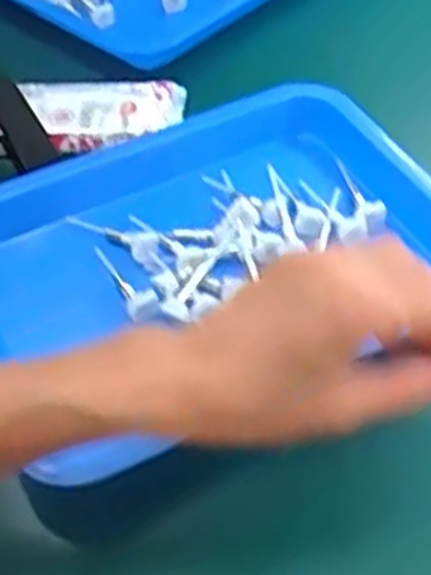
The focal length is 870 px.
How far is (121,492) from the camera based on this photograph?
0.413 meters

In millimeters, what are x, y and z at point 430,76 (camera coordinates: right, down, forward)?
(185, -179, 757)

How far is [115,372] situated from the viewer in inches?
13.21

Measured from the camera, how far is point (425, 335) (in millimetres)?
346

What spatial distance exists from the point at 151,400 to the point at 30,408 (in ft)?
0.149

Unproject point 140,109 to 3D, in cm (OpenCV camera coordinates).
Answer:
(-5.1, -12.2, 62.5)

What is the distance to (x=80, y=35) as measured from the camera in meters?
0.660

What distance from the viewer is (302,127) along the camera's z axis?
60.0 cm

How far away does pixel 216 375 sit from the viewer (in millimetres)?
332

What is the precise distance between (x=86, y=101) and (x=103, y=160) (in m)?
0.075

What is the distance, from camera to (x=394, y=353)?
345 mm

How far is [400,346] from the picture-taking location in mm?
343

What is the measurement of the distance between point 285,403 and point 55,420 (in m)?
0.089

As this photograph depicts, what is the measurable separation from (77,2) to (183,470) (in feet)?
1.487

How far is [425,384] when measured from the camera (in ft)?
1.158

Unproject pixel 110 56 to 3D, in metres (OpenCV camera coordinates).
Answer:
(-0.075, -0.167, 0.666)

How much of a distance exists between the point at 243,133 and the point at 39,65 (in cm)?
16.0
